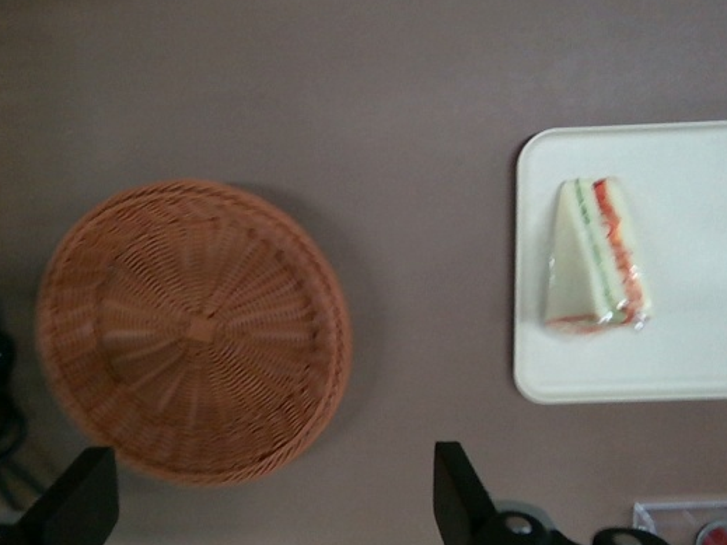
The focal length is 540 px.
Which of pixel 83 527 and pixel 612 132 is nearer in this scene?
pixel 83 527

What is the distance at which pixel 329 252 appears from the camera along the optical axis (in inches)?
20.88

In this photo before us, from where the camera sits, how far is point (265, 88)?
0.500 meters

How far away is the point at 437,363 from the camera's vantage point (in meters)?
0.553

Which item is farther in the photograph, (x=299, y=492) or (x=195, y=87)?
(x=299, y=492)

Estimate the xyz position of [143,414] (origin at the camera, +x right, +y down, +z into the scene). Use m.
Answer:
(-0.225, 0.145, 0.549)

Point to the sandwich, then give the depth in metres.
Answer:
[596,258], 0.516 metres

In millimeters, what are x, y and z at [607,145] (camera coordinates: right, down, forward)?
(224, -117, 504)

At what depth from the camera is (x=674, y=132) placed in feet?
1.643

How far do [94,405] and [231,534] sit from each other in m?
0.213

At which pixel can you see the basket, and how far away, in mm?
(192,329), 533 mm

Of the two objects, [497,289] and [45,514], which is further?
[497,289]

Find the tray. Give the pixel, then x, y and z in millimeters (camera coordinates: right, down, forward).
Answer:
[722, 346], at (353, 73, 542)

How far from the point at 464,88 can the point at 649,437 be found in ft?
1.310

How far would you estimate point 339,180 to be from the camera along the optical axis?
0.516 meters

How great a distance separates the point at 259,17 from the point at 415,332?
332mm

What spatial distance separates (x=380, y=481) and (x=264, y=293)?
0.240m

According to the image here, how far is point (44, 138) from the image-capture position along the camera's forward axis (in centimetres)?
51.2

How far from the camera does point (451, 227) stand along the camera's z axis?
1.721ft

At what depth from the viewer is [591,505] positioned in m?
0.583
